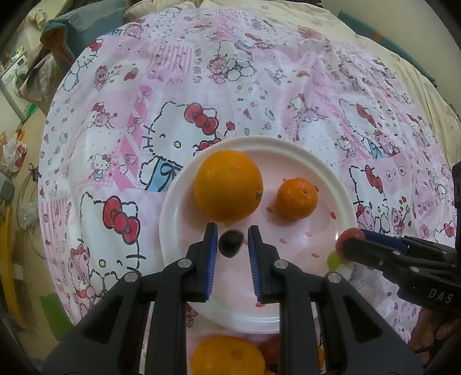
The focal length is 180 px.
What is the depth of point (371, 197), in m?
0.183
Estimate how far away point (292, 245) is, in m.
0.168
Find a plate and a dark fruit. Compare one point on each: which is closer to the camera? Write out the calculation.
Plate: at (304, 242), depth ~ 17.0 cm
Dark fruit: at (231, 241), depth ~ 12.2 cm
Compare the depths: 12.2 < 17.0
Closer to the camera: dark fruit
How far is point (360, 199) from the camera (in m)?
0.181
